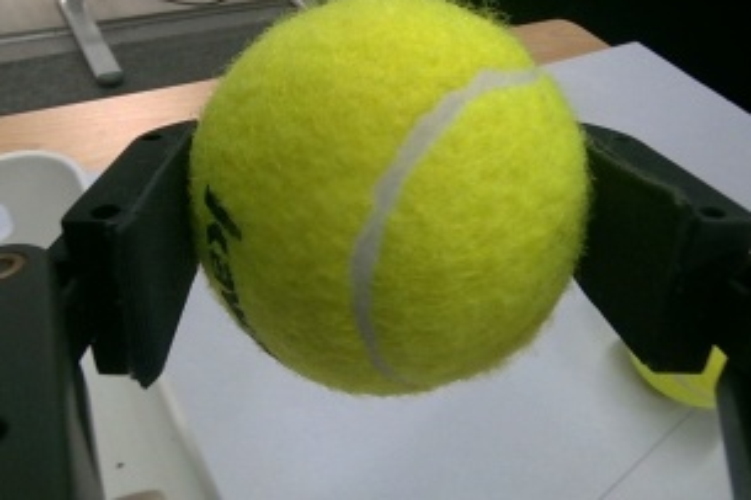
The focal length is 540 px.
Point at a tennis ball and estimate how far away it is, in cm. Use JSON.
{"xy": [390, 173], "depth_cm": 7.2}
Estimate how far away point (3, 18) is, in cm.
164.1
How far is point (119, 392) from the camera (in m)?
0.241
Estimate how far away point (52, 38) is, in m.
1.619
